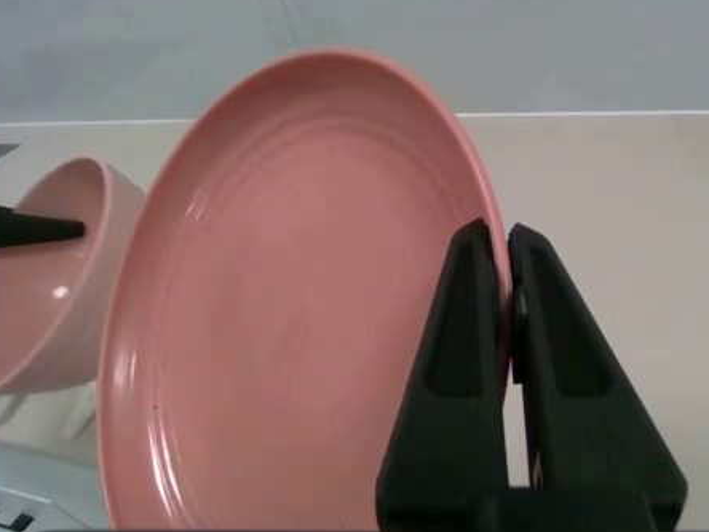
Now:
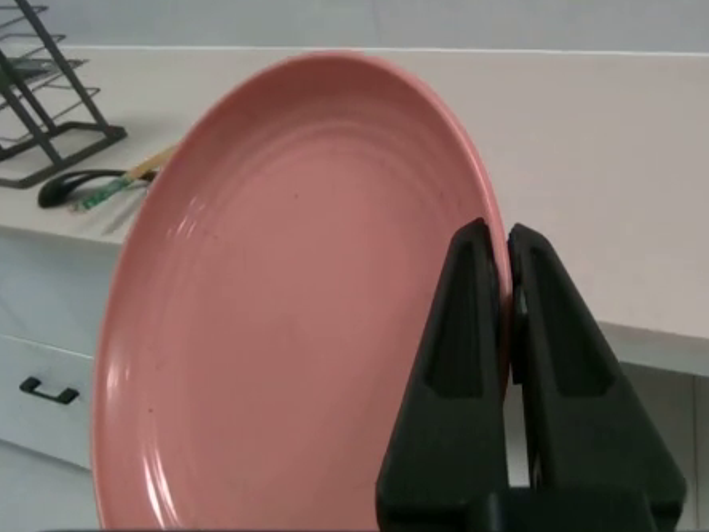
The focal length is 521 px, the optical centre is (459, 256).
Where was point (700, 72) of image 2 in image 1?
[654, 139]
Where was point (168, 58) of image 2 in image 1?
[95, 134]
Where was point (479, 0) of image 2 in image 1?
[409, 61]
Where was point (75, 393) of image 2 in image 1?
[29, 519]
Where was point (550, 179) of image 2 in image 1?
hidden
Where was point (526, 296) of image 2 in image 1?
on the gripper
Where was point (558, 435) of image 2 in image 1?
on the gripper
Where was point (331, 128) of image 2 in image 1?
moved
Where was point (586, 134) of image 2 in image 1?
hidden
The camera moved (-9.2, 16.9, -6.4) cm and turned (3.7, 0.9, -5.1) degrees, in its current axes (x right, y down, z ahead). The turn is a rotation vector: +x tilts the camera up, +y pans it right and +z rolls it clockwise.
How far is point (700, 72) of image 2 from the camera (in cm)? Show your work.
In image 1: (654, 139)
Lens distortion: small
With the camera's turn undone = (654, 139) rotated by (-3.7, -0.9, 5.1) degrees = (651, 191)
Parallax in y = 191 - 72 = 119 px
Pixels from centre = 191 - 256 = -65 px
Depth = (focal length * move down - pixels from centre * move ahead) / parallax = (521 * 16.9 - (-65) * (-6.4)) / 119 = (8804.9 - 416) / 119 = 8388.9 / 119 = 70.5 cm
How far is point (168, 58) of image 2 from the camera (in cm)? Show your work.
In image 1: (95, 134)
Lens distortion: small
With the camera's turn undone = (95, 134) rotated by (-3.7, -0.9, 5.1) degrees = (99, 136)
Parallax in y = 136 - 58 = 78 px
Pixels from centre = 136 - 256 = -120 px
Depth = (focal length * move down - pixels from centre * move ahead) / parallax = (521 * 16.9 - (-120) * (-6.4)) / 78 = (8804.9 - 768) / 78 = 8036.9 / 78 = 103.0 cm
